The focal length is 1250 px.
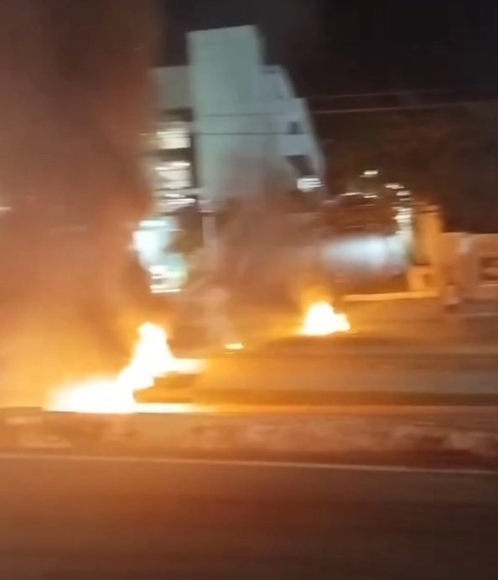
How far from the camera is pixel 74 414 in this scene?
9.80 m

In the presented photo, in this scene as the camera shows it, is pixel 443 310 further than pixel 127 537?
Yes

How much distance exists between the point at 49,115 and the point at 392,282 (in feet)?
53.1

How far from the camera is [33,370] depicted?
1523 cm

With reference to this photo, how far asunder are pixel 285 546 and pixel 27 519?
1562 mm

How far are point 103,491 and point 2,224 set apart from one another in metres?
11.2

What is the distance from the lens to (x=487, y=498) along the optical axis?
6.95m

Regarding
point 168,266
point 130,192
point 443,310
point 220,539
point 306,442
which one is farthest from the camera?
point 168,266

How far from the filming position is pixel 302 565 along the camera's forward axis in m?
5.73

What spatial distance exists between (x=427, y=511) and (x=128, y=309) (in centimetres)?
1200

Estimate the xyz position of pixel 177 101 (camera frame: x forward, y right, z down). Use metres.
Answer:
(35.19, -2.02, -5.30)

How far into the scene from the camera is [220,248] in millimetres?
32062

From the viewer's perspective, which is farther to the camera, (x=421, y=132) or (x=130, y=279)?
(x=421, y=132)

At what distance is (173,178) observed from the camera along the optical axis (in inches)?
1320

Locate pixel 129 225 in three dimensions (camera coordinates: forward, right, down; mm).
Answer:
(18781, -1795, -963)

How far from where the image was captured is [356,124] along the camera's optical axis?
35.8m

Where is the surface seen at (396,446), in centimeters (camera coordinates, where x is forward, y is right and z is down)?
(853, 100, 107)

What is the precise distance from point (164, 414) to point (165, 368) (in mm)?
4456

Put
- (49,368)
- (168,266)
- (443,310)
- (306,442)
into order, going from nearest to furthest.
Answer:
(306,442), (49,368), (443,310), (168,266)

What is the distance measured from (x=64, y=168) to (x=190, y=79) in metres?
17.7

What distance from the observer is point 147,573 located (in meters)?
5.63

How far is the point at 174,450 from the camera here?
8859 mm

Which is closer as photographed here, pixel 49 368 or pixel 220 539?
pixel 220 539
